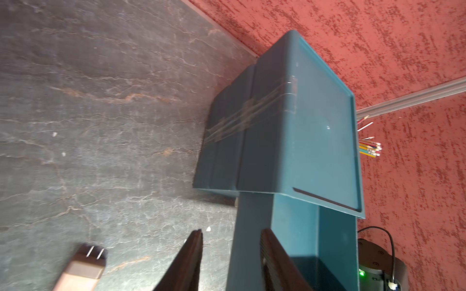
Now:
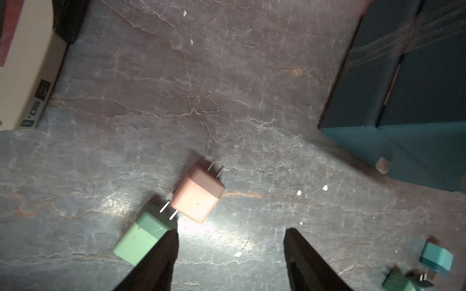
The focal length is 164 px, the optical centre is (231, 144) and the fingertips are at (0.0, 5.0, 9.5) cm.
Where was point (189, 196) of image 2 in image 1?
[64, 289]
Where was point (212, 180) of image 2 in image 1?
[88, 265]
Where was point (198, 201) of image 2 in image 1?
[75, 289]
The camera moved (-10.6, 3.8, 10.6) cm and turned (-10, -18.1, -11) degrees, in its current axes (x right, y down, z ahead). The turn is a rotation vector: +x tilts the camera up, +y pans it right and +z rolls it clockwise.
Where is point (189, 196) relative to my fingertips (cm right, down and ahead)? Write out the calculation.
Match in image 1: (64, 289)
Lens distortion: small
With the camera's turn undone = (64, 289) rotated by (10, 18.1, 11) degrees = (142, 202)
Shift in x = 142 - 189 = -47 px
Pixels from centre = 142 - 231 = -89 px
Depth = (focal length · move right - pixels from centre · move ahead) / shift = (164 · (-10.6) - (-89) · 10.6) / (-47) = (-1738.4 - (-943.4)) / (-47) = -795 / (-47) = 16.9 cm
Right of the camera ≈ -4.3 cm
Down from the camera ≈ 5.1 cm
Offset = (right, down, depth) - fingertips = (-4.3, 5.1, 16.9) - (0.0, 5.0, 9.5) = (-4.3, 0.1, 7.4) cm
Would the fingertips close on that exact spot? no
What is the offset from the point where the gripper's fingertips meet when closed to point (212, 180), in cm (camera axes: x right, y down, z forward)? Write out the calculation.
Match in image 1: (88, 265)
Lens distortion: small
With the camera's turn undone = (88, 265) rotated by (10, 18.1, 11) degrees = (156, 191)
Shift in x = 156 - 212 = -56 px
Pixels from centre = 156 - 231 = -75 px
Depth = (focal length · move right - pixels from centre · move ahead) / shift = (164 · (-10.6) - (-75) · 10.6) / (-56) = (-1738.4 - (-795)) / (-56) = -943.4 / (-56) = 16.8 cm
Right of the camera ≈ -1.9 cm
Down from the camera ≈ 3.4 cm
Offset = (right, down, depth) - fingertips = (-1.9, 3.4, 16.8) - (0.0, 5.0, 9.5) = (-1.9, -1.6, 7.3) cm
Would the fingertips close on that exact spot? no
